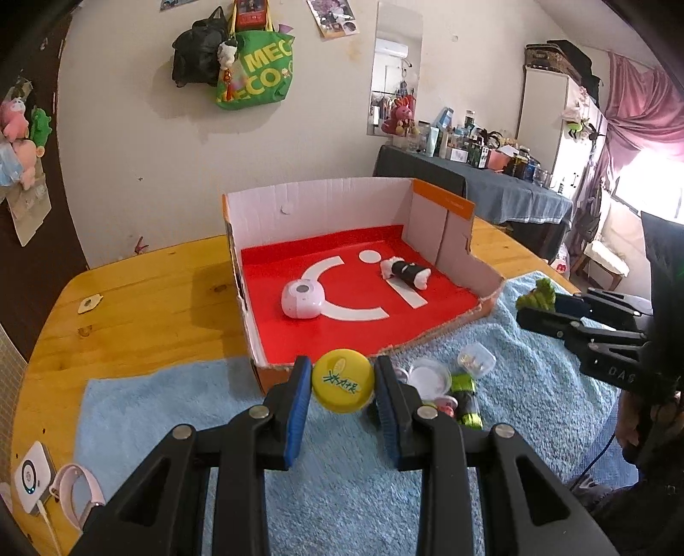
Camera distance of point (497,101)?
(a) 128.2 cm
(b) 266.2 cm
a
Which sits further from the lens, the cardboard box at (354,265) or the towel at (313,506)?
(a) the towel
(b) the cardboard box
b
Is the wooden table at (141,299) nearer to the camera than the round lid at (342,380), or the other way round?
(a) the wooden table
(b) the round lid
b
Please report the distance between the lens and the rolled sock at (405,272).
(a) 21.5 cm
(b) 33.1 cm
b
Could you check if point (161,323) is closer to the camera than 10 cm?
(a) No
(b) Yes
a
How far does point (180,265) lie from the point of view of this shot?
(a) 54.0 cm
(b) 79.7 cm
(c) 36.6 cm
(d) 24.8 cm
c
